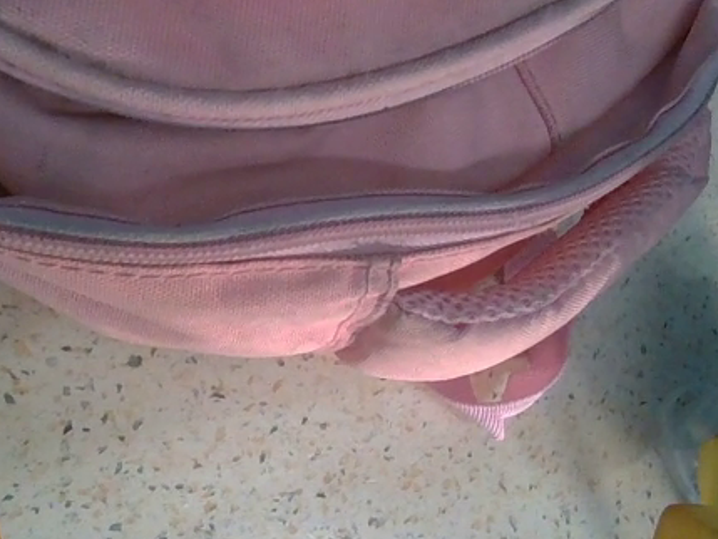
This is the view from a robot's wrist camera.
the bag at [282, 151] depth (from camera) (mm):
136
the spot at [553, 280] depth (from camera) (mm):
161
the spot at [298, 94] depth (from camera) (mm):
124
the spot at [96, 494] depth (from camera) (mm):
154
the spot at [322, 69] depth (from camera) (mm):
126
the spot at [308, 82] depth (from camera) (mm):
125
